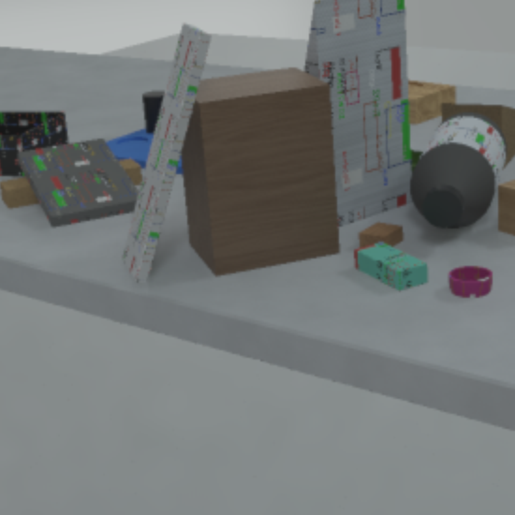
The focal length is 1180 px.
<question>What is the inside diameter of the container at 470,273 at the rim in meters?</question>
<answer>0.026 m</answer>
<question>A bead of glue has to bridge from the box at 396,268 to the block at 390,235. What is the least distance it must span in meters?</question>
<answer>0.019 m</answer>
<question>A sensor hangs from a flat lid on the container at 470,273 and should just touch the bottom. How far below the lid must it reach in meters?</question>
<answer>0.009 m</answer>
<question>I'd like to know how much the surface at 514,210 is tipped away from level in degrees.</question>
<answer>90°</answer>
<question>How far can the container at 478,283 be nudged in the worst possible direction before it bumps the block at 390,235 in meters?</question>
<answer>0.086 m</answer>
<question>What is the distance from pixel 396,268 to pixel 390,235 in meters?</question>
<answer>0.083 m</answer>
